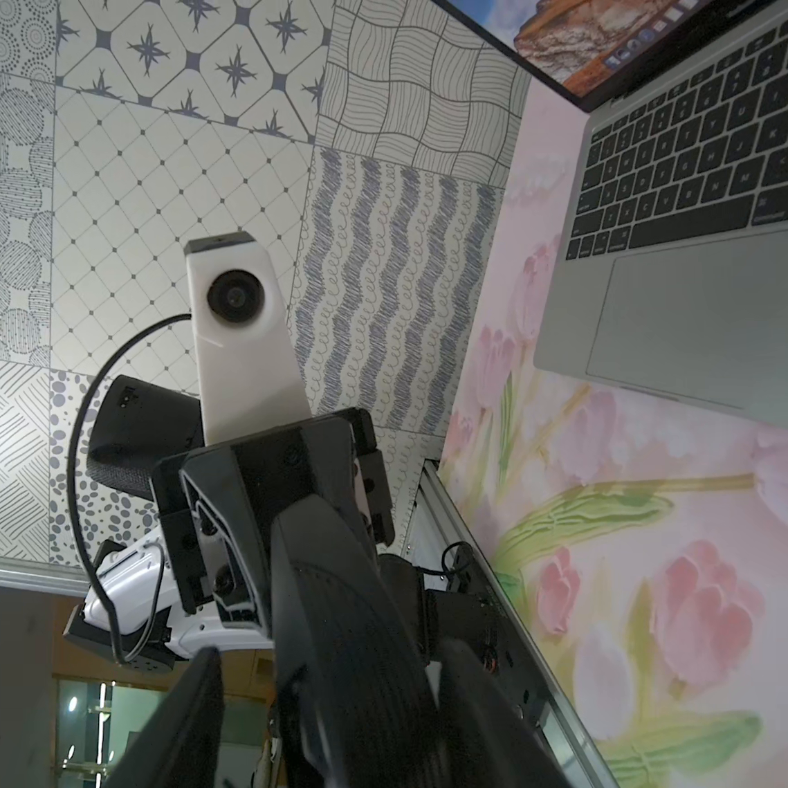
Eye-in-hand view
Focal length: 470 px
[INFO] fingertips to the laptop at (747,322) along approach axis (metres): 0.177
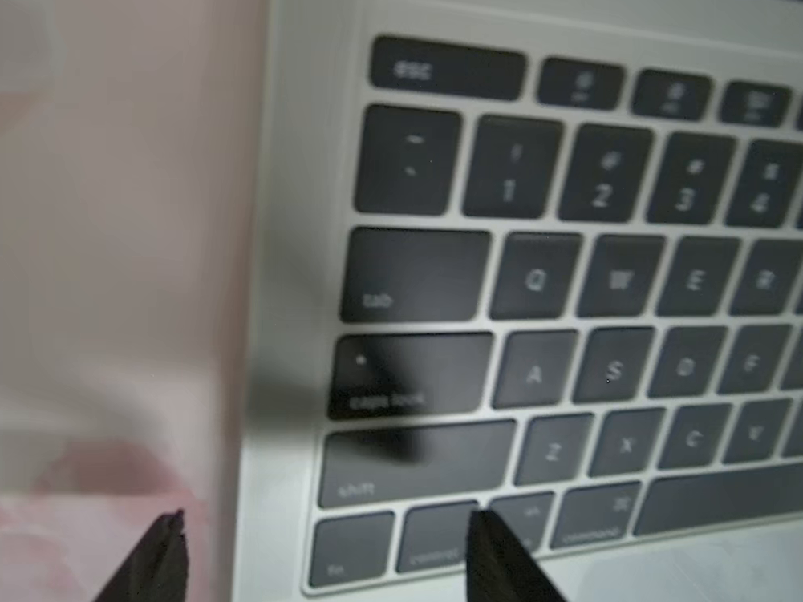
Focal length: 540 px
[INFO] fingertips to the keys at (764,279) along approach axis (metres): 0.030
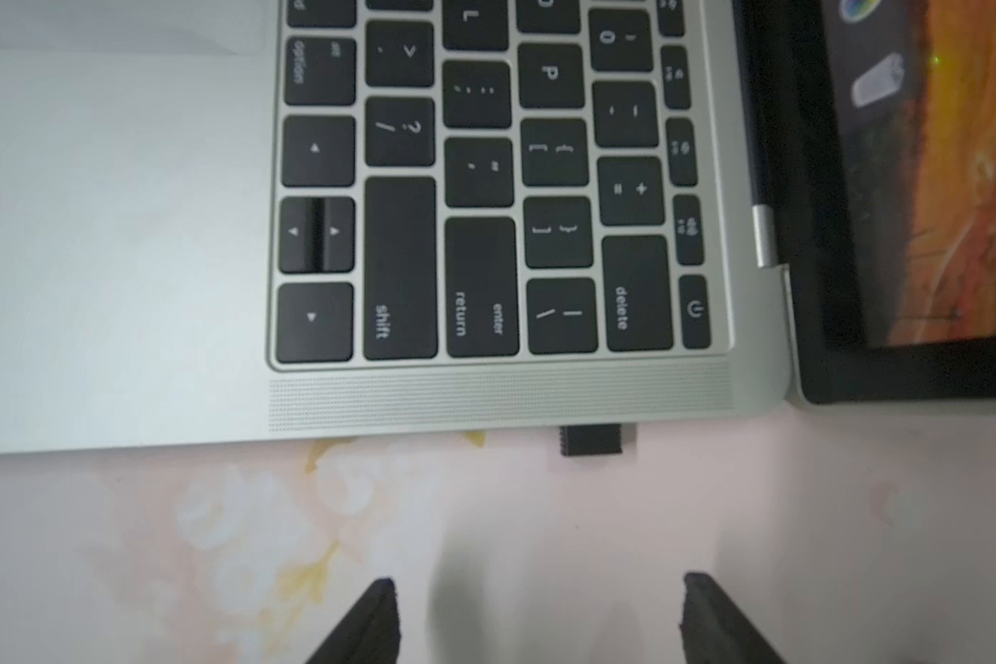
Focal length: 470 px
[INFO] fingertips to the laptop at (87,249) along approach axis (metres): 0.038
